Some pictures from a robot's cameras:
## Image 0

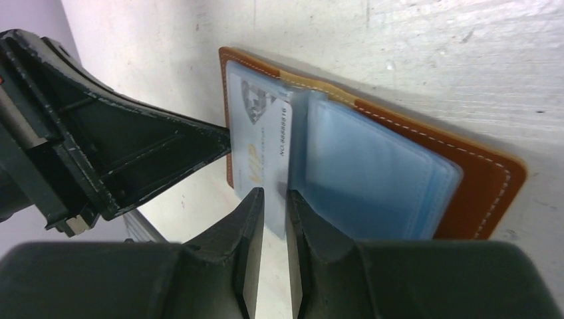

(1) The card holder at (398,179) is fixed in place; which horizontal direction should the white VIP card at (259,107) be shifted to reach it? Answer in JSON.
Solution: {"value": "right"}
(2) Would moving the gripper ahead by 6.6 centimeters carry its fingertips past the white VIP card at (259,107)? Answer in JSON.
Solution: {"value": true}
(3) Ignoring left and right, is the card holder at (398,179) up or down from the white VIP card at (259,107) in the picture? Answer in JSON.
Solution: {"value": "down"}
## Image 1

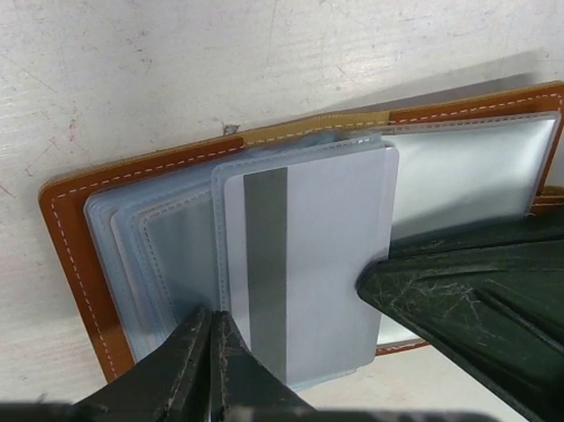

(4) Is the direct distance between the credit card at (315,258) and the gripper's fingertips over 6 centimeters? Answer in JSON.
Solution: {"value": false}
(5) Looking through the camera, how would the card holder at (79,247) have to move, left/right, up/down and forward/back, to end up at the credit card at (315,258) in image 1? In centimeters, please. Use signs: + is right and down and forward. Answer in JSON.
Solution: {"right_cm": 6.9, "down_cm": 0.3, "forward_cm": 1.4}
